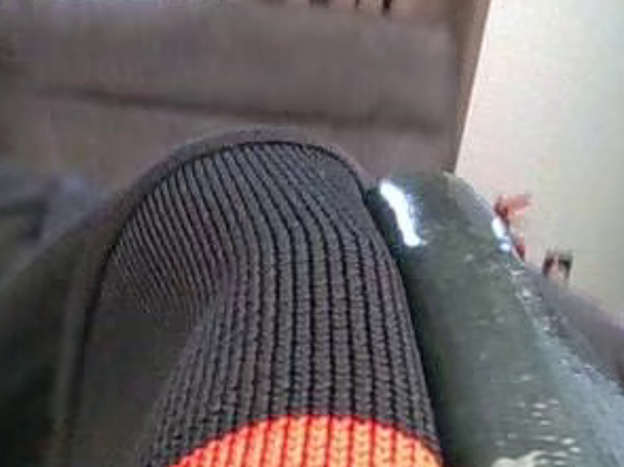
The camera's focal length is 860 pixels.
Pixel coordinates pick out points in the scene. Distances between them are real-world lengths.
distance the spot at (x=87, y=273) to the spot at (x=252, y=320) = 4.3cm
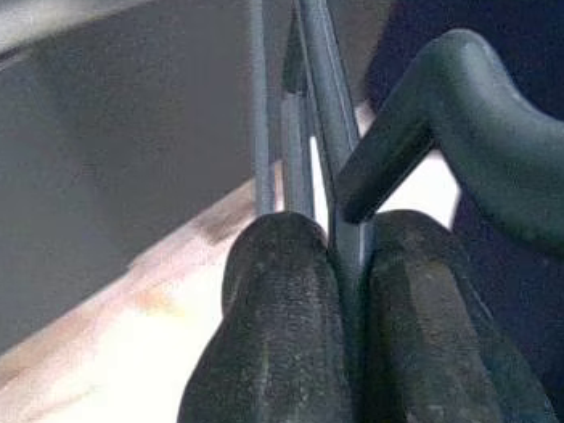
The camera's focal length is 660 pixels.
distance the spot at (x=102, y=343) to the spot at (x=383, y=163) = 94.8cm
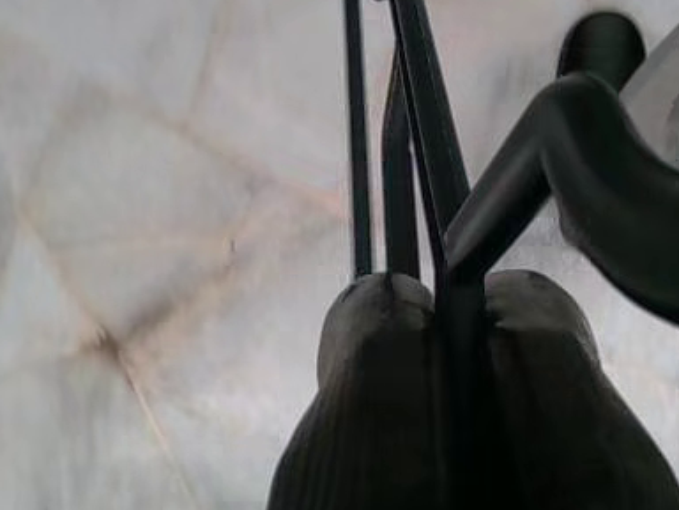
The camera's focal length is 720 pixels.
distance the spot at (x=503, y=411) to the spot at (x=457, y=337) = 1.2cm
